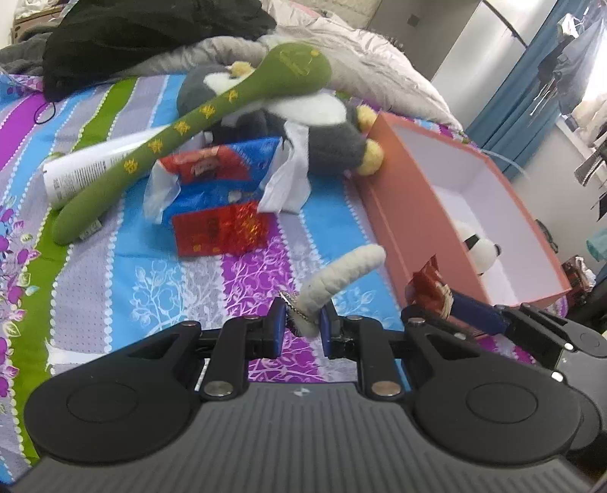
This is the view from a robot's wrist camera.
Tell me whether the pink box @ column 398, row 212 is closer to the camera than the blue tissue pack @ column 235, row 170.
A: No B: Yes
A: No
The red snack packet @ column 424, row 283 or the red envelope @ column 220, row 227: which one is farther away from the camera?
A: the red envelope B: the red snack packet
A: the red envelope
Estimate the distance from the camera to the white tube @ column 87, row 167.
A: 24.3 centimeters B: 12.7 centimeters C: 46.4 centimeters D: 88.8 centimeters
A: 24.3 centimeters
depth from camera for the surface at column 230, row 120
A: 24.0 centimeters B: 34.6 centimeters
B: 34.6 centimeters
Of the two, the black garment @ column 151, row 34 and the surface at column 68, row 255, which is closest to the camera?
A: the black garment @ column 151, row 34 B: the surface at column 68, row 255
B: the surface at column 68, row 255
